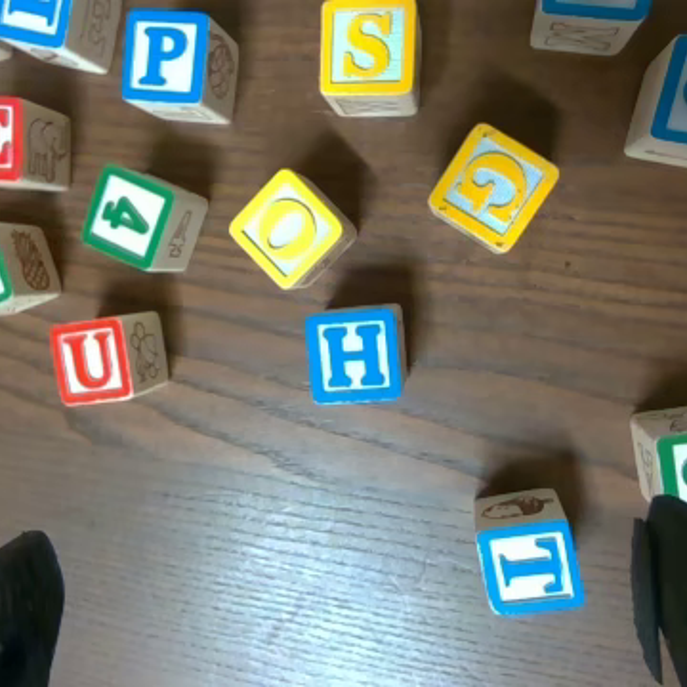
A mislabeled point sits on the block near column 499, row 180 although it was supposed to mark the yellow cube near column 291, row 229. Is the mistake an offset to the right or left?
right
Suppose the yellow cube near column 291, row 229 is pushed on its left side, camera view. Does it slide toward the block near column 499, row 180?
yes
